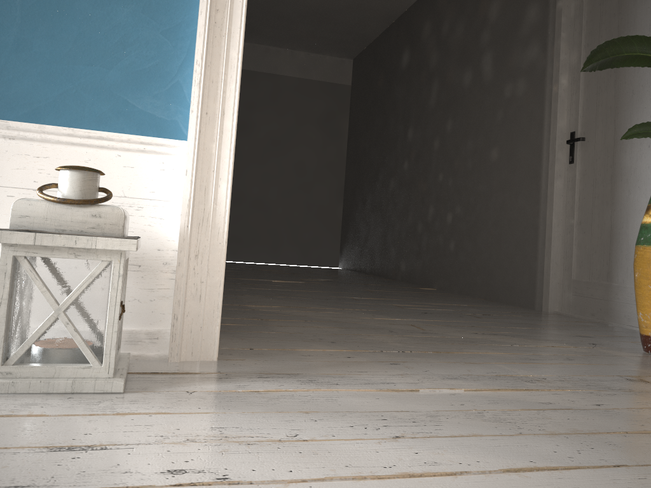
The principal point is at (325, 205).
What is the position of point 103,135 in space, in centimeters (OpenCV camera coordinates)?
(-59, -19, 149)

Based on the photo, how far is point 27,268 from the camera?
45.5 inches

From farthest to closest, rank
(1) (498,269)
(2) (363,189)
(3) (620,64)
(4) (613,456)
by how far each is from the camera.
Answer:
(2) (363,189), (1) (498,269), (3) (620,64), (4) (613,456)

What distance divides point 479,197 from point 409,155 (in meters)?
1.50

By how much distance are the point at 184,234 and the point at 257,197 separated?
6183 millimetres

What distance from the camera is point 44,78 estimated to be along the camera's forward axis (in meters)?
1.48

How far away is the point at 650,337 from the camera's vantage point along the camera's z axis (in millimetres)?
2175

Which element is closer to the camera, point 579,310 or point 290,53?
point 579,310

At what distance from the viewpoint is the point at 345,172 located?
798cm

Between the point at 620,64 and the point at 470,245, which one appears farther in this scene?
the point at 470,245

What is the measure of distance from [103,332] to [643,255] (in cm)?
199

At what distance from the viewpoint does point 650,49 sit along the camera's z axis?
1755mm

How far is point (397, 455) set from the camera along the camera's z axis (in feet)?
3.07

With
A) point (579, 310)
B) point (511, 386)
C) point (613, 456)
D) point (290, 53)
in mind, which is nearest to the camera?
point (613, 456)

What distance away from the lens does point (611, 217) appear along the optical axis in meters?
3.28

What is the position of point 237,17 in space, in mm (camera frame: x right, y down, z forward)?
(-250, -534, 1597)

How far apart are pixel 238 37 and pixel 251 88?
247 inches

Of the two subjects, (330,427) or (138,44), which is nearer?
(330,427)

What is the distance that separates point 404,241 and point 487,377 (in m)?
4.25

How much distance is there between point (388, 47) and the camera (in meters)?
6.75

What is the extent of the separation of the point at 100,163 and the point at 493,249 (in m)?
3.31

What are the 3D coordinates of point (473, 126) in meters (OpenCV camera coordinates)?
(1.22, -0.65, 4.64)

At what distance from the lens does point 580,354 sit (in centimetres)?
207
